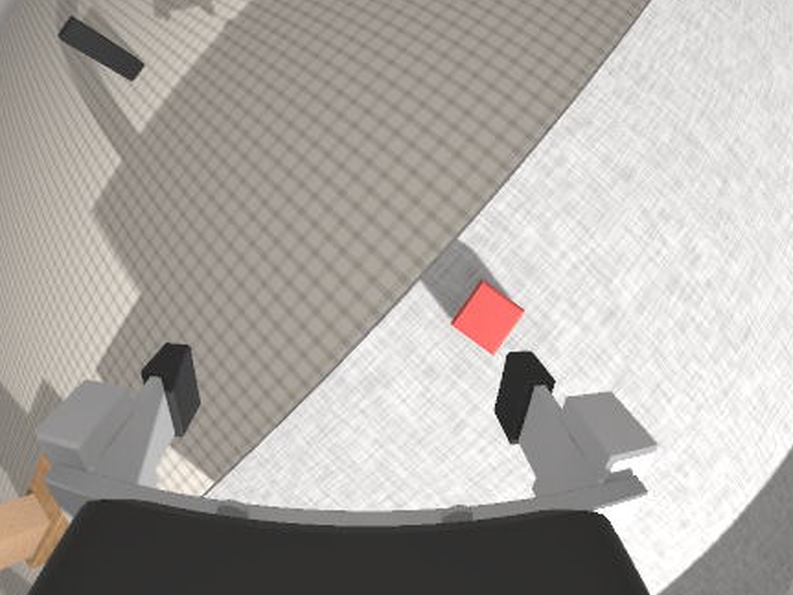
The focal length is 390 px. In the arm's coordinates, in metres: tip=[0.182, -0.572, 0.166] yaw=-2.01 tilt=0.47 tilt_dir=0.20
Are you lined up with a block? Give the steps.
Block: at (488, 317)
Going straight down, the gripper lands at: (401, 347)
Error right in the image ≈ 0.042 m
Error up in the image ≈ 0.017 m
Image right, in the arm's axes = (cos(yaw), sin(yaw)) = (cos(-2.01), sin(-2.01)) = (-0.425, -0.905)
Image up, in the arm's axes = (-sin(yaw), cos(yaw)) = (0.905, -0.425)
Move = error right * image right + error up * image up = 0.042 * (-0.425, -0.905) + 0.017 * (0.905, -0.425) = (-0.002, -0.045) m
Target = tip + move = (0.182, -0.572) + (-0.002, -0.045) = (0.180, -0.617) m
Length of the move = sqrt((-0.002)^2 + (-0.045)^2) = 0.045 m
Lined up (within 0.02 m)? 0.045 >= 0.02, so no
